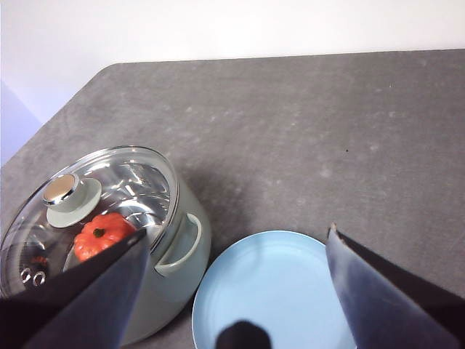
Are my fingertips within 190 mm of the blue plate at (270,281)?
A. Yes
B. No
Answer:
B.
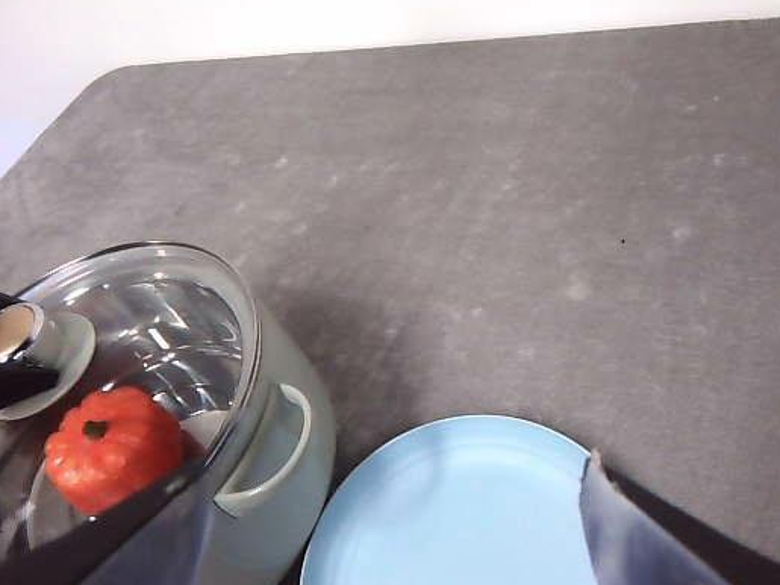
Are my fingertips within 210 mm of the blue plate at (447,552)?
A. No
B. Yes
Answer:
A.
